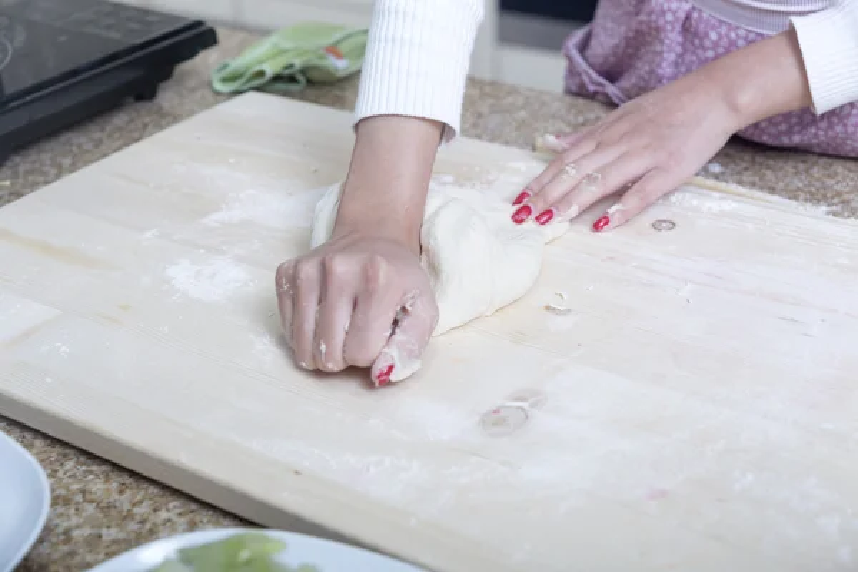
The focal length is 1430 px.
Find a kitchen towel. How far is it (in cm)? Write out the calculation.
Pixel: (293, 59)
Opposite edges: (212, 80), (365, 42)
Size in pixels = √((365 - 212)² + (80 - 42)²) = 158 px
Physical size ≈ 15.0 cm
Distance = focal length × physical size / size in pixels = 1430 × 15.0 / 158 = 135.8 cm
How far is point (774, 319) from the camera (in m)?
0.948
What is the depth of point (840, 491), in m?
0.814
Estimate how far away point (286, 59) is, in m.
1.348
